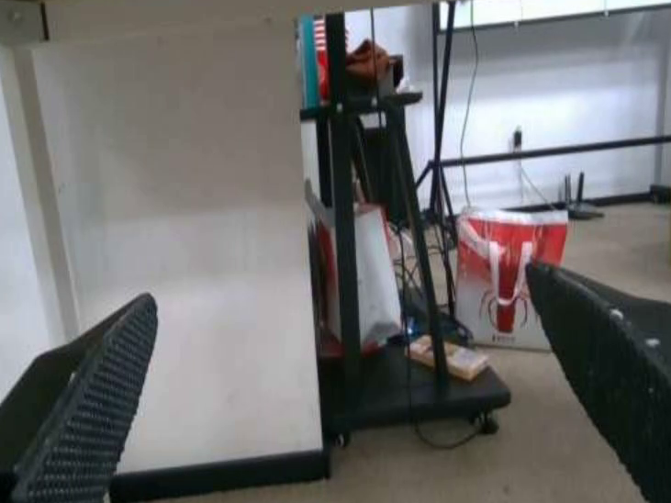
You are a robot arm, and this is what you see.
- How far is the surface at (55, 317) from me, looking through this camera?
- Maybe 71.2 centimetres.
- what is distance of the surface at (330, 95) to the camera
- 92.5 centimetres.
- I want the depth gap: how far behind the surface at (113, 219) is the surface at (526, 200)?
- Approximately 228.8 centimetres.
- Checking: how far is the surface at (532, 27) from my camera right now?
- I'd estimate 292.6 centimetres.
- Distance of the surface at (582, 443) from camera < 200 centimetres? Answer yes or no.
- yes
